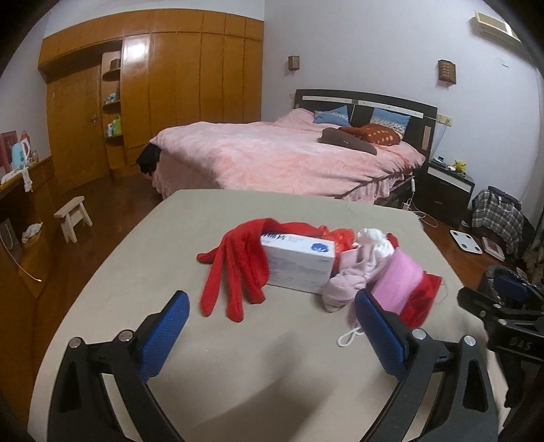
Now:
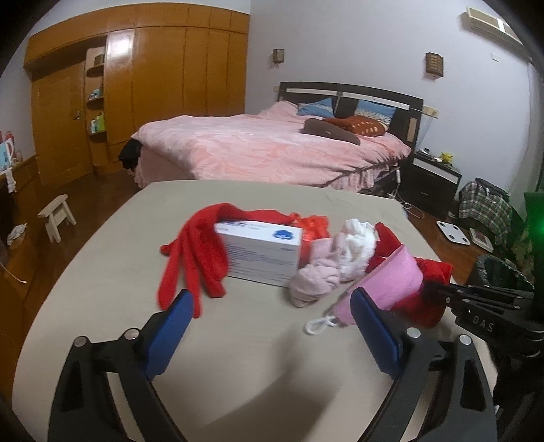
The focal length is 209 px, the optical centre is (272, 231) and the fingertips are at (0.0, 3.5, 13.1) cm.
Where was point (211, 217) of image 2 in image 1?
[256, 230]
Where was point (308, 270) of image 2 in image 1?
[338, 278]
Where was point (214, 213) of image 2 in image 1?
[259, 227]
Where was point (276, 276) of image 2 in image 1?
[311, 284]
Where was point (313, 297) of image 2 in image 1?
[342, 302]
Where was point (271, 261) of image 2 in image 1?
[308, 270]
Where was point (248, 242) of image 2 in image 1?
[288, 254]
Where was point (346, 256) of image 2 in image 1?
[371, 265]
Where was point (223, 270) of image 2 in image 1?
[264, 278]
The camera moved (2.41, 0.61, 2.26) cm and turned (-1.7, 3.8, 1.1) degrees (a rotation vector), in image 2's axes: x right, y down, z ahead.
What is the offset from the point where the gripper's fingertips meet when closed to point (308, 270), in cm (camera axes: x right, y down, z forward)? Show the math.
Same point in image 1: (338, 278)
Lens distortion: too large to triangulate
Depth ≈ 18.3 cm
Right of the camera ≈ 3.3 cm
Down from the camera ≈ 3.5 cm
Offset = (right, down, depth) − fingertips = (3.3, 3.5, 18.3) − (0.0, 3.5, 13.1) = (3.3, 0.0, 5.2) cm
Would the fingertips close on that exact spot? no
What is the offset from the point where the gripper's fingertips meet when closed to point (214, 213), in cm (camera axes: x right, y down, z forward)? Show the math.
Same point in image 1: (259, 227)
Lens distortion: too large to triangulate
Depth ≈ 17.4 cm
Right of the camera ≈ -5.0 cm
Down from the camera ≈ -1.5 cm
Offset = (right, down, depth) − fingertips = (-5.0, -1.5, 17.4) − (0.0, 3.5, 13.1) = (-5.0, -5.0, 4.3) cm
Would the fingertips close on that exact spot? no
